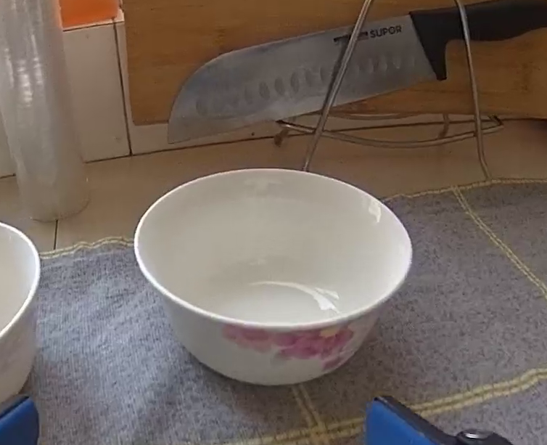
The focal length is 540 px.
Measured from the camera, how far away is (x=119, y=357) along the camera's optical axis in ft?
0.73

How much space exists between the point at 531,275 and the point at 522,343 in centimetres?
6.0

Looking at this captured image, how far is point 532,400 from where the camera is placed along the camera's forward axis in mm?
210

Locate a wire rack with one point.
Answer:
[350,45]

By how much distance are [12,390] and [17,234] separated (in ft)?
0.22

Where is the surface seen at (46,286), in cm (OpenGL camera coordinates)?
(-12.0, -3.3, -26.8)

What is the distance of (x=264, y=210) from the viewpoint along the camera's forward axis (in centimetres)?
25.9

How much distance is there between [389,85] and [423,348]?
0.18m

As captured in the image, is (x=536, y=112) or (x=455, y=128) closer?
(x=536, y=112)

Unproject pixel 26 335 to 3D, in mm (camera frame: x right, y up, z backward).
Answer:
(-92, -42, -186)

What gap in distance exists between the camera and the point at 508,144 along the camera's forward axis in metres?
0.45

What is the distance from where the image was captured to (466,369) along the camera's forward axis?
22.5 cm

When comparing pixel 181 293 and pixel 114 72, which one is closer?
pixel 181 293

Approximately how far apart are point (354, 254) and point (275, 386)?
0.07 m

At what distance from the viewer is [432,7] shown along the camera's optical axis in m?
0.33

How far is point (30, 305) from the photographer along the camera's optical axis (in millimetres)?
182

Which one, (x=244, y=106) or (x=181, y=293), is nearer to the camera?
(x=181, y=293)

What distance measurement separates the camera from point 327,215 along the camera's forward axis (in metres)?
0.26

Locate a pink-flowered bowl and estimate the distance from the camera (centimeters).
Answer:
(275, 280), 26.2 centimeters

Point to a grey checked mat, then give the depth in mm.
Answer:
(210, 418), 201 mm
